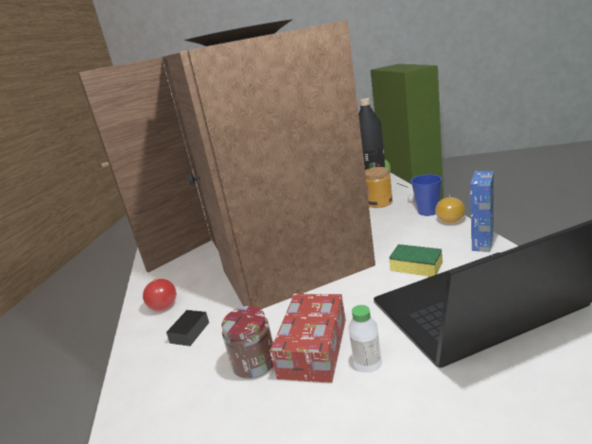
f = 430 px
farther target (the jar at (x=248, y=341), the cup at (x=426, y=193)) = the cup
viewer distance to the point at (x=139, y=282) = 114.5 cm
the jar at (x=248, y=341)–the cup at (x=426, y=193) distance = 69.6 cm
